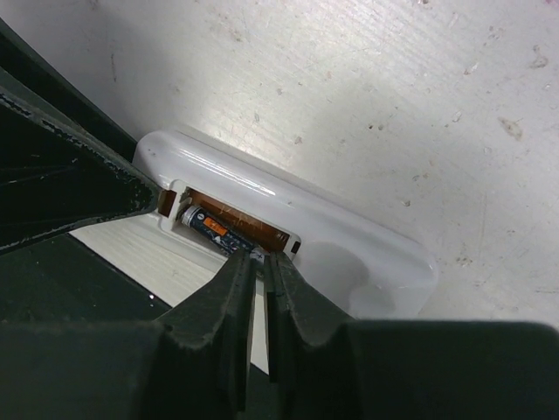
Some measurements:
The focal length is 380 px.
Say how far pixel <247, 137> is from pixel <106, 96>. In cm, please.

about 6.8 centimeters

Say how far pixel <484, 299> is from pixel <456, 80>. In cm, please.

about 9.1 centimeters

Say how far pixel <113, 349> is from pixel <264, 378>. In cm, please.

about 18.2 centimeters

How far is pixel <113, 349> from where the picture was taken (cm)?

about 3.1 centimeters

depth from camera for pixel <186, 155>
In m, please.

about 0.149 meters

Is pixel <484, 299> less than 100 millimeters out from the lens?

no

